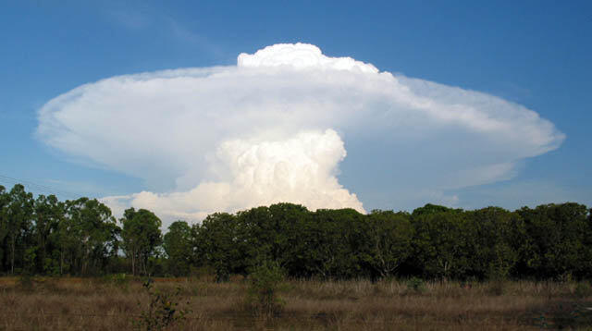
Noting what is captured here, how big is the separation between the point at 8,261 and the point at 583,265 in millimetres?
55379

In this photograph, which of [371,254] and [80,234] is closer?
[371,254]

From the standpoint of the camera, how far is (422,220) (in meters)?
25.8

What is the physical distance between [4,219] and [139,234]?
1444 cm

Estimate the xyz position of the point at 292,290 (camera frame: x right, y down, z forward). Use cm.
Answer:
(-15, 566, 1841)

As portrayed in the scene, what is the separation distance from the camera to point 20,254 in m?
47.2

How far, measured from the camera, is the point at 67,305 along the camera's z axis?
1406 centimetres

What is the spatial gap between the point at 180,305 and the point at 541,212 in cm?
2119

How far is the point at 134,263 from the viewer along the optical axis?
5138cm

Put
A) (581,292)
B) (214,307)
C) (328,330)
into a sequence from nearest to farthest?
(328,330) < (214,307) < (581,292)

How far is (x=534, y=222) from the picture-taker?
77.9 feet

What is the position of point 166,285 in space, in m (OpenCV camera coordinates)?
(-6.50, 5.99, 20.39)

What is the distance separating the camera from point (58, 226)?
157ft

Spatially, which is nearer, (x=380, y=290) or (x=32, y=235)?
(x=380, y=290)

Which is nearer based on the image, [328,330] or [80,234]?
[328,330]

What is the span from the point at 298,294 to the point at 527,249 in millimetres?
14338

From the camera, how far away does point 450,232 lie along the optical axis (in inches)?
944

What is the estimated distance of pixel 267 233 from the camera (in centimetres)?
2655

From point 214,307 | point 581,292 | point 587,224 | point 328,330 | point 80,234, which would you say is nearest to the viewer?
point 328,330

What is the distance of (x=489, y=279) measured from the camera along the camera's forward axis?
21203 millimetres

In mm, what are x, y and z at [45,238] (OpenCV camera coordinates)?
(-30185, 8760, 49188)

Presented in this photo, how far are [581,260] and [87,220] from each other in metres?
48.2

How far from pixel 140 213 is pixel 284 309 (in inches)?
1690
